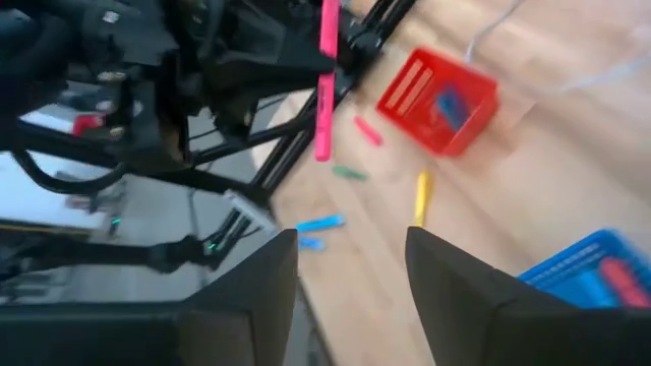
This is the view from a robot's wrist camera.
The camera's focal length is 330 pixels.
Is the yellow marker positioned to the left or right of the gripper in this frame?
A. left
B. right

B. right

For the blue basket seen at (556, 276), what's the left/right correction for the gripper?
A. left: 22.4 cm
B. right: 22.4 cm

B. right: 22.4 cm

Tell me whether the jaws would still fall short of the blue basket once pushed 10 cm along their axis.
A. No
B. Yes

B. Yes

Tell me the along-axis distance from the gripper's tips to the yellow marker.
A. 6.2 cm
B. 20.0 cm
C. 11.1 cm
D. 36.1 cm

D. 36.1 cm

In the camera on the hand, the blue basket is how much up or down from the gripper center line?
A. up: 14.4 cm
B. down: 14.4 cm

B. down: 14.4 cm

